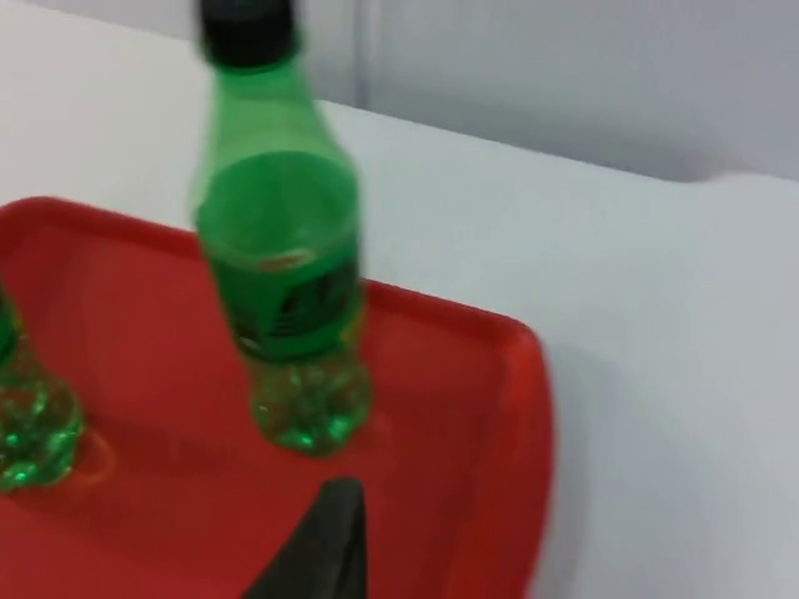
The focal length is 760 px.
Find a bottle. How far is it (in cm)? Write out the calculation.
Pixel: (276, 181)
Opposite edges: (197, 231), (359, 221)
Size in pixels = sqrt((359 - 197)**2 + (231 - 221)**2) = 162 px
True size ~ 5.7 cm
Depth = focal length * true size / size in pixels = 760 * 5.7 / 162 = 26.7 cm
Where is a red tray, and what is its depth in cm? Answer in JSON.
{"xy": [179, 504], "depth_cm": 37.6}
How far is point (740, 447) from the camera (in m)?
0.398
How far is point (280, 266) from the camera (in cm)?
26.5
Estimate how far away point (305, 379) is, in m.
0.333
